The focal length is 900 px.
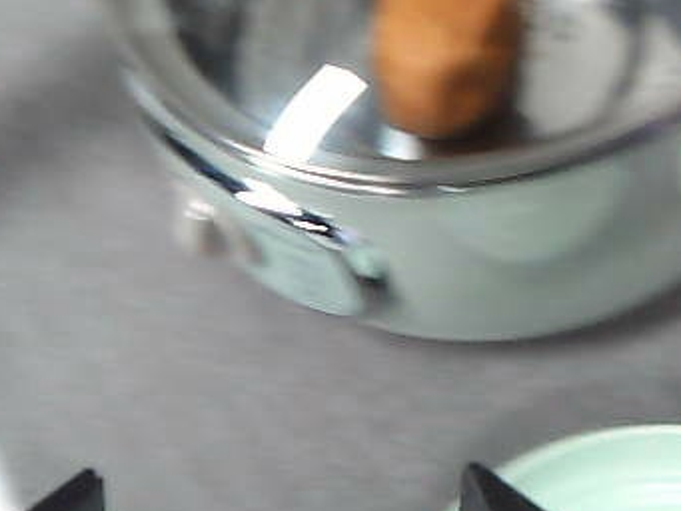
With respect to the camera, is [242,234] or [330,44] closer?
[242,234]

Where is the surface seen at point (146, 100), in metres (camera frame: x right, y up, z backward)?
(-0.064, 0.052, -0.299)

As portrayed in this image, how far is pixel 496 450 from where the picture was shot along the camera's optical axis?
0.349m

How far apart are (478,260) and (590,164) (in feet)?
0.163

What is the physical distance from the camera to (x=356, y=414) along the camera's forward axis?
366 millimetres

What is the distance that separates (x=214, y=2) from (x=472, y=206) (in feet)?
0.560

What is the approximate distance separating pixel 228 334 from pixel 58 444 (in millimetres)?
89

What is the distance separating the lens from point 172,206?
42.7cm

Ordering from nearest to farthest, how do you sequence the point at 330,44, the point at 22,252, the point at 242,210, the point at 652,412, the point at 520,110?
the point at 242,210, the point at 652,412, the point at 520,110, the point at 330,44, the point at 22,252

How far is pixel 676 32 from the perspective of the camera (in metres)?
0.358

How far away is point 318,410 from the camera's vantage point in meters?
0.370

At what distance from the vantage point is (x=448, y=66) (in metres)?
0.313

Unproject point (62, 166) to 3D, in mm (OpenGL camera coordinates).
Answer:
(-141, 45, -452)

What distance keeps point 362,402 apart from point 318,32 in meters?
0.162

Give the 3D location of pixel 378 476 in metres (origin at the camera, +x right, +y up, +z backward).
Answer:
(0.015, -0.087, -0.354)

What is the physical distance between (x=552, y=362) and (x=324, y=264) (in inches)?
4.60

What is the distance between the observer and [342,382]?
0.373 meters

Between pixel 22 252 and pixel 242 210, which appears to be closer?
pixel 242 210

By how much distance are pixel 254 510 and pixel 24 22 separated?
12.11 inches

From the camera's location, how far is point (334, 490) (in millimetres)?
355

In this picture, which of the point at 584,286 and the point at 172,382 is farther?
the point at 172,382

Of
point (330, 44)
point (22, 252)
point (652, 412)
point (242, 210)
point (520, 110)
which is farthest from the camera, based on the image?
point (22, 252)

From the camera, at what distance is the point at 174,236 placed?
42.0cm
